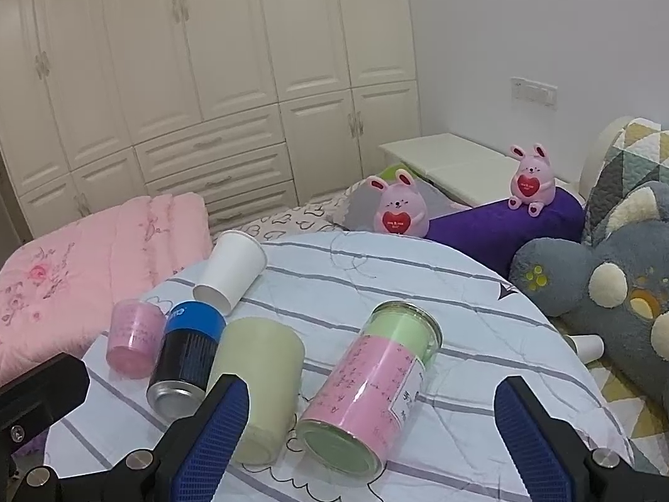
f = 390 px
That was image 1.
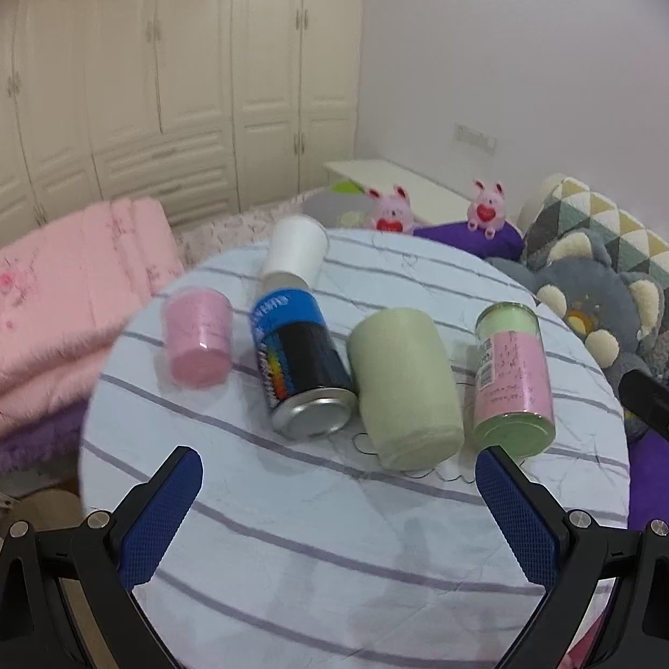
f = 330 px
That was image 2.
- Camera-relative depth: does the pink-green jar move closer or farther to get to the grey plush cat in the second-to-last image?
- Farther
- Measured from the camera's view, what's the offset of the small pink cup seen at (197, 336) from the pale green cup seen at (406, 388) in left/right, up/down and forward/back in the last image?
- Left 6.1 inches, up 1.4 inches, forward 1.3 inches
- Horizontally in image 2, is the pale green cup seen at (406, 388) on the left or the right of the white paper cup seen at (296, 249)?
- Right
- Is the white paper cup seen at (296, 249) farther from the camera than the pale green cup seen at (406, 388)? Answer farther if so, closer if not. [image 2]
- Farther
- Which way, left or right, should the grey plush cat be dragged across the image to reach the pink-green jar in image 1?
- Left
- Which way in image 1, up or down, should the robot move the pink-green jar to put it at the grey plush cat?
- Up
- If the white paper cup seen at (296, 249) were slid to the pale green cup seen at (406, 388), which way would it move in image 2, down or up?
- Down
